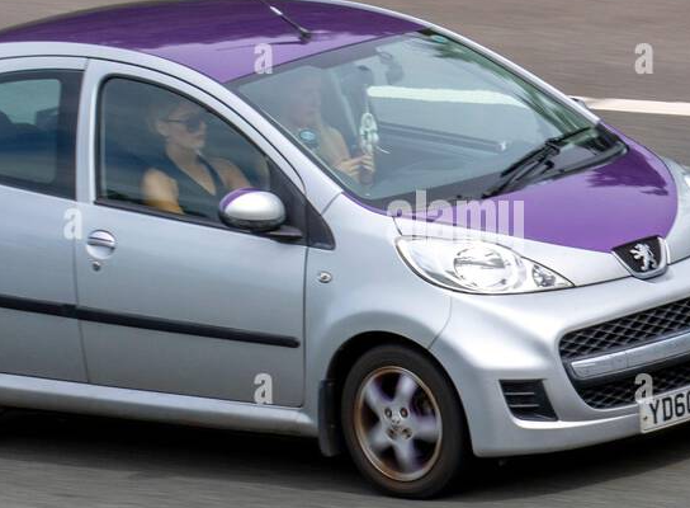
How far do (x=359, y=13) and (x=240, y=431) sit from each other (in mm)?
1967

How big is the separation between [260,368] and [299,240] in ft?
1.56

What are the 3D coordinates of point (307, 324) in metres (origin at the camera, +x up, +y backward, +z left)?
(-0.24, -18.02, 0.13)

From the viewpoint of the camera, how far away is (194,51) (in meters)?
19.1

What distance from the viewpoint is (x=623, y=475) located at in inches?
720

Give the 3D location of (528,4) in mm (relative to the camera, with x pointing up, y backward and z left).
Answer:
(1384, -29619, -1018)

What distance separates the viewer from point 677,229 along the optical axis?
18.5m

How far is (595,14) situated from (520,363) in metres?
12.0

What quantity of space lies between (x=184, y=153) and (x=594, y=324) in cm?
183

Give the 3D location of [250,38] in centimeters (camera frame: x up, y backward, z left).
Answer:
(78, -1934, 34)

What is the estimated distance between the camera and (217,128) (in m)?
18.6

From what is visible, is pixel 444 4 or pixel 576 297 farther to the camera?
pixel 444 4

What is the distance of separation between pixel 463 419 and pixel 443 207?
92 centimetres

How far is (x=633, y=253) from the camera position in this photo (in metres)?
18.1

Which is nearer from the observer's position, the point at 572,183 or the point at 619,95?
the point at 572,183

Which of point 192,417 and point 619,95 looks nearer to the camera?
point 192,417

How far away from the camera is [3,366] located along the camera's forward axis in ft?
63.5

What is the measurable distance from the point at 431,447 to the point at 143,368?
4.51 feet

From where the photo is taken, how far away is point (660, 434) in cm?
1921

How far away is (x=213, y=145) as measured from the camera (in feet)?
61.0

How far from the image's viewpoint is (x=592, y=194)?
61.0ft
